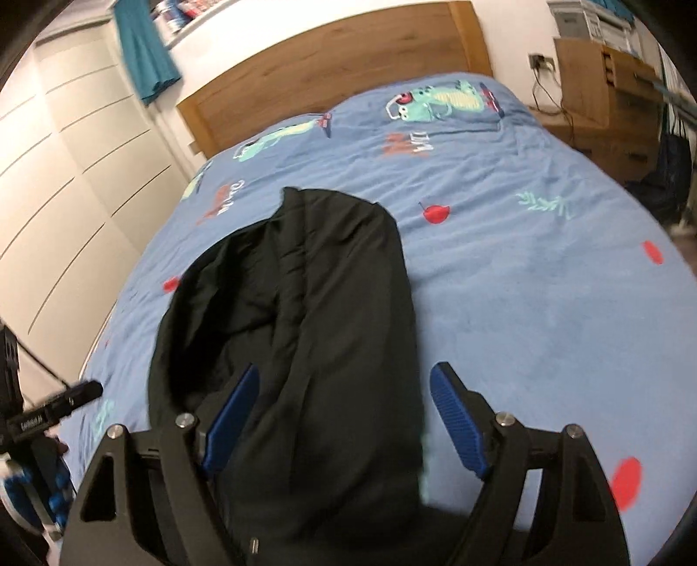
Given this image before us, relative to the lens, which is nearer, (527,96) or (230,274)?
(230,274)

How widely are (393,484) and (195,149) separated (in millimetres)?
1785

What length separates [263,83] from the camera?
941 millimetres

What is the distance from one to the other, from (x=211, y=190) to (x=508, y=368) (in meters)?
0.940

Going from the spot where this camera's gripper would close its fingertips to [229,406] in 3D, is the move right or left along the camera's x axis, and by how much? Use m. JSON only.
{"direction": "left", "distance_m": 0.041}

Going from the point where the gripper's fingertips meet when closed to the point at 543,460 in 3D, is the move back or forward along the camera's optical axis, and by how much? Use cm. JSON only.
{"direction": "back", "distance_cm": 7.4}

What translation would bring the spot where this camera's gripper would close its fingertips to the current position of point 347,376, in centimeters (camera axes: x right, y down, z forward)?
(0.0, 1.0, 1.7)

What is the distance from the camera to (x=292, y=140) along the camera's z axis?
0.712 metres

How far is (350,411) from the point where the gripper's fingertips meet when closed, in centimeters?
3.0

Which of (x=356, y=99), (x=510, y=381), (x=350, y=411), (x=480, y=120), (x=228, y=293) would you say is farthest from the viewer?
(x=356, y=99)

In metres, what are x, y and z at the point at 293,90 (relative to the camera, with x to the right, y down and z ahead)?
(-0.239, -0.938, 0.966)

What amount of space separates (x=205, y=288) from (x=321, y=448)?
0.653 ft

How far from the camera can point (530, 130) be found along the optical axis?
490 mm

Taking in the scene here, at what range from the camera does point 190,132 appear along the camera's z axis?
1.117 metres

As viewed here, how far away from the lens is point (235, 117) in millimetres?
1073

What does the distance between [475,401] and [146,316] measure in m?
0.594

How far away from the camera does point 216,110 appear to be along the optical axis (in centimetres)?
103.8

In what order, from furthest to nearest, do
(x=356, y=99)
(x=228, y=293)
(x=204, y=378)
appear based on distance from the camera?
(x=356, y=99), (x=228, y=293), (x=204, y=378)

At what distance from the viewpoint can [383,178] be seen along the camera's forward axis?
1.538ft

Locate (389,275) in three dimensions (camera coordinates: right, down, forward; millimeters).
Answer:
(29, -12, 177)

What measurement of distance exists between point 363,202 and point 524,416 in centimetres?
21.4

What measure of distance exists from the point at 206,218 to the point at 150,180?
3.066 feet

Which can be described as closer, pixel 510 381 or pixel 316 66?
pixel 510 381

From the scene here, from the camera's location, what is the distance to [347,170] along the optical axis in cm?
54.1

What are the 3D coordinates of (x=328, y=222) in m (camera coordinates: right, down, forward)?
(-0.013, -0.053, 0.197)

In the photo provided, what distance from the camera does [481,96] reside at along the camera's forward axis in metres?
0.582

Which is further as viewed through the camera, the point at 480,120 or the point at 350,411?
the point at 480,120
